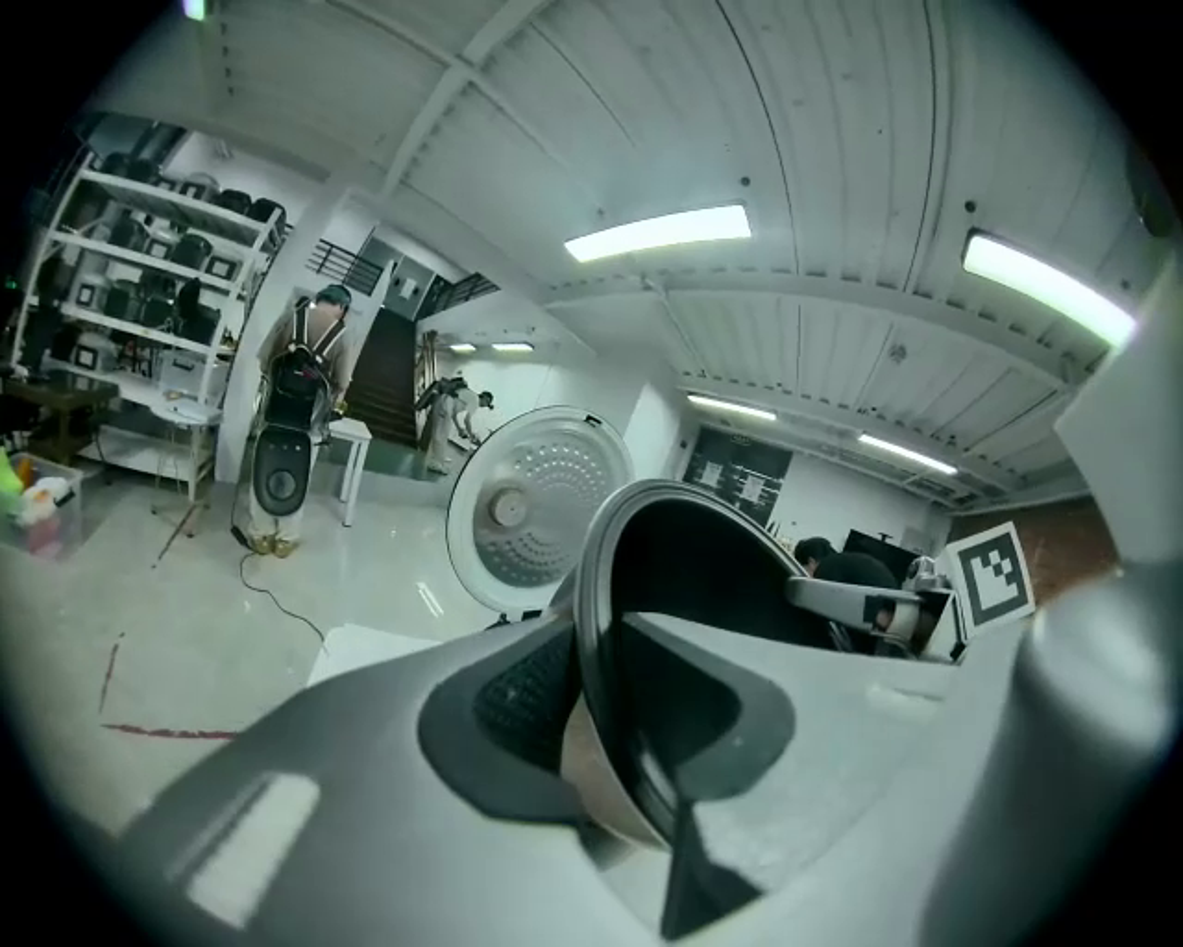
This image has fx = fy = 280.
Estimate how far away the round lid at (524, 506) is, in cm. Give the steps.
Physical size ≈ 24.2 cm
Endpoints: (470, 590), (587, 412)
Apparent size = √((587 − 470)² + (590 − 412)²) = 213 px
Depth = focal length × physical size ÷ apparent size = 280 × 24.2 ÷ 213 = 31.8 cm
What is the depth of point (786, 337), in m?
2.08
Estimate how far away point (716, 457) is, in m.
5.00
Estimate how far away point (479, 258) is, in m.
2.28
